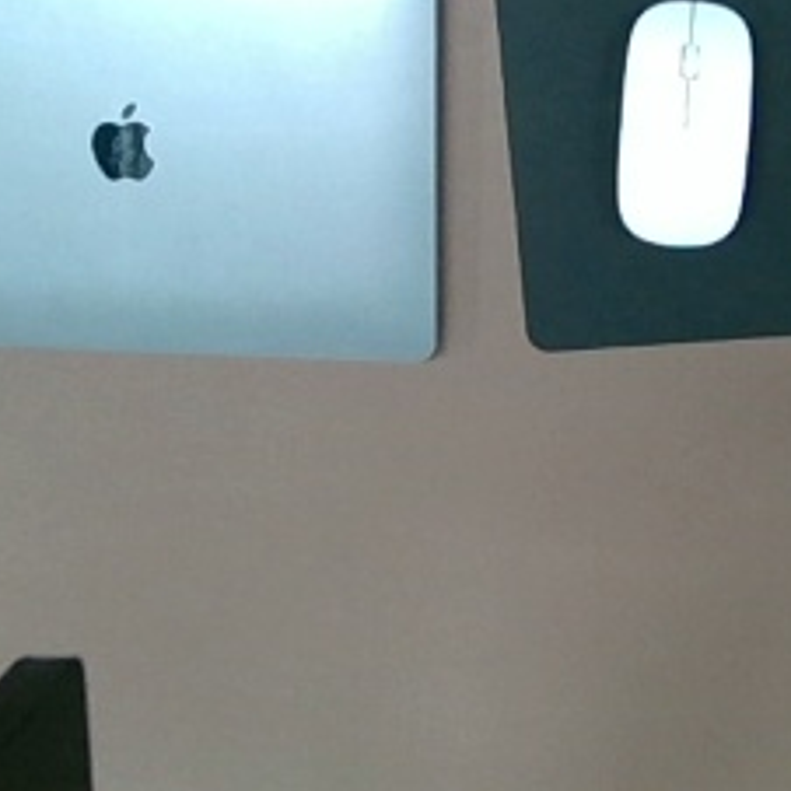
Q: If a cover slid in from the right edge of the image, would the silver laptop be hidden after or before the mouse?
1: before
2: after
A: 2
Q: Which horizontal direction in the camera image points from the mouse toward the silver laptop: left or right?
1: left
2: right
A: 1
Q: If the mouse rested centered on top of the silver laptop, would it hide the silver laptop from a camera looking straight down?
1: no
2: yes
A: 1
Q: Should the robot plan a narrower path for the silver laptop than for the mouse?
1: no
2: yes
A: 1
